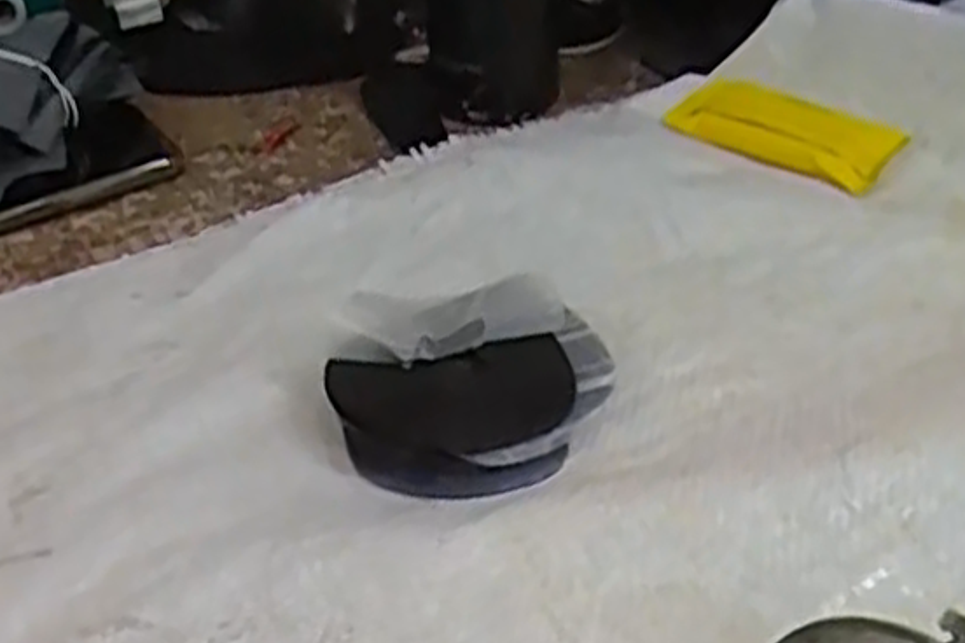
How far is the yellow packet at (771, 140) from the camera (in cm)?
54.3
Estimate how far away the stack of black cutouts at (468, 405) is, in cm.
40.9
